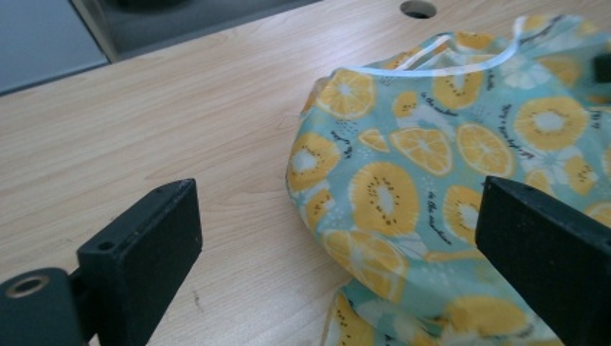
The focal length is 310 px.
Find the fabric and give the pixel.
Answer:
(433, 159)

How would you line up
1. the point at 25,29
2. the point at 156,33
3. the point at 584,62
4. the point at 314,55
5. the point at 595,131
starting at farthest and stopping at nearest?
1. the point at 156,33
2. the point at 25,29
3. the point at 314,55
4. the point at 584,62
5. the point at 595,131

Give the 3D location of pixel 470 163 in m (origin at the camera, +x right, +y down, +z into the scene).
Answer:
(0.117, -0.007, 0.221)

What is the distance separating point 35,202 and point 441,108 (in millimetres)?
338

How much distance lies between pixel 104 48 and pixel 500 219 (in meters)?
1.44

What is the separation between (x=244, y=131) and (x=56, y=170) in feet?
0.55

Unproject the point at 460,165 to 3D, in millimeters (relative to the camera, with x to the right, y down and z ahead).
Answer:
(108, -6, 218)

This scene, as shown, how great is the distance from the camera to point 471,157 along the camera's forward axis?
225 mm

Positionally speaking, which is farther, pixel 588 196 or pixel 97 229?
pixel 97 229

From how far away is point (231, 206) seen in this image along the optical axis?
0.25 meters

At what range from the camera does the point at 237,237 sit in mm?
238

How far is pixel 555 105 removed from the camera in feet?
0.81

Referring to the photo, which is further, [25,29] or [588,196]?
[25,29]

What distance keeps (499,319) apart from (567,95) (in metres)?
0.20

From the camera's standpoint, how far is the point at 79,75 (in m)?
0.35

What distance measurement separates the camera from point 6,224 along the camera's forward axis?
0.24m

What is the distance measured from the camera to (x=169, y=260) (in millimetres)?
78

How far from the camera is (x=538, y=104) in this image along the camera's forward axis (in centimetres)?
24.8
